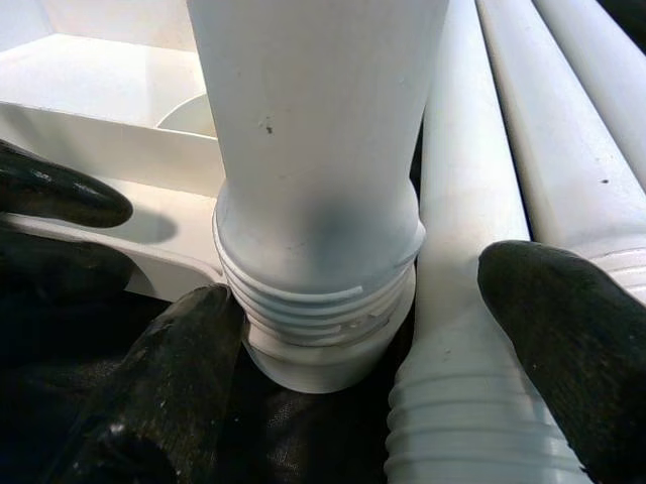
If you stretched a string from pixel 400,98 straight to pixel 40,260, how long would it be?
A) 169 mm B) 110 mm
B
Pixel 277,207 — depth?
A) 34 mm B) 18 mm C) 10 mm D) 64 mm
D
what depth is pixel 438,384 at
A) 133 mm B) 87 mm C) 37 mm D) 56 mm
B
Pixel 24,203 vs pixel 400,98: how much deeper into the scene is the first?
A) 76 mm B) 133 mm C) 44 mm D) 25 mm
A
Please compute the straight-line distance between pixel 438,384 and pixel 66,282.
A) 53 mm B) 105 mm
B
Depth to pixel 40,260, please.
A) 114 mm B) 165 mm
A
Pixel 597,221 is how far from the camera?
A) 109 mm B) 174 mm C) 279 mm
A
